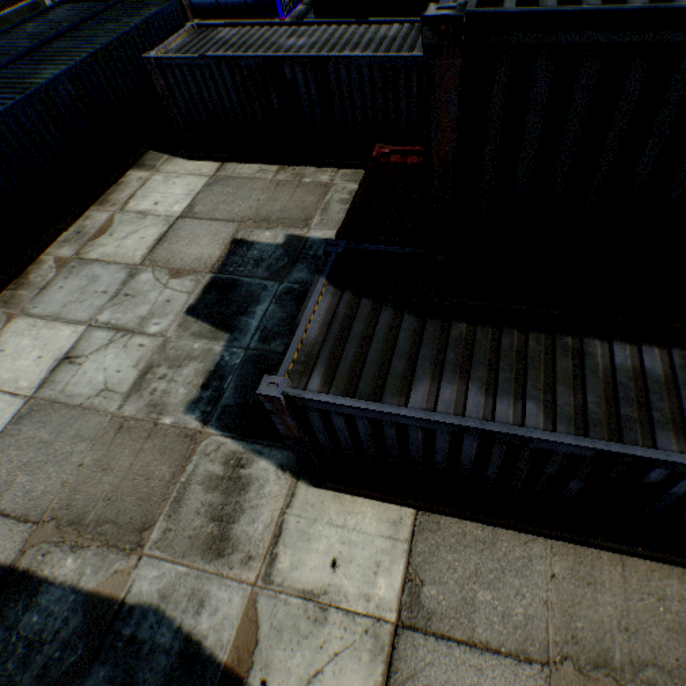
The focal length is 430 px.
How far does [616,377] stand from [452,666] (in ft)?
13.7

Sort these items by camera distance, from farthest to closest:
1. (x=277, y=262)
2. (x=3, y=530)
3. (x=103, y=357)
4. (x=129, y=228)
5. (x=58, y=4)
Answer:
(x=58, y=4), (x=129, y=228), (x=277, y=262), (x=103, y=357), (x=3, y=530)

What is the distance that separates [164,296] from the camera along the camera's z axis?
1059 cm

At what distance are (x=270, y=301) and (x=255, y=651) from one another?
6435 mm

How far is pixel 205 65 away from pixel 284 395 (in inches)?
432

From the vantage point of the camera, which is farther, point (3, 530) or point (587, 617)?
point (3, 530)

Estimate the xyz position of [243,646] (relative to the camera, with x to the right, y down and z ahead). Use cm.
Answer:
(-131, 406, 607)

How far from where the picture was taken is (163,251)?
38.2 ft

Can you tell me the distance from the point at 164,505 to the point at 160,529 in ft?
1.25

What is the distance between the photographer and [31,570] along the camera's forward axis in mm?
7197

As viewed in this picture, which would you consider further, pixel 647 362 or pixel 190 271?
pixel 190 271

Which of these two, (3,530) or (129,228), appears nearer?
(3,530)

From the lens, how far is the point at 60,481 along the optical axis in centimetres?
804

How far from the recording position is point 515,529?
629 centimetres

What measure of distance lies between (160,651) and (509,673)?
4.61m

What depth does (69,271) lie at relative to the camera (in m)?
11.7

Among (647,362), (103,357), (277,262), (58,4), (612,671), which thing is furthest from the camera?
(58,4)

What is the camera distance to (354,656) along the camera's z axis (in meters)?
5.76

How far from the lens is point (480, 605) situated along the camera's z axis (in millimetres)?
5835

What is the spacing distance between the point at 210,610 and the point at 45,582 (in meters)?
2.69

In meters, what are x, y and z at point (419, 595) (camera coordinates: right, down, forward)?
(1.09, 3.50, 6.03)

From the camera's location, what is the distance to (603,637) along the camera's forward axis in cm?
538

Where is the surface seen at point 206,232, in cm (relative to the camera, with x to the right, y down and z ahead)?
(-358, -298, 1190)
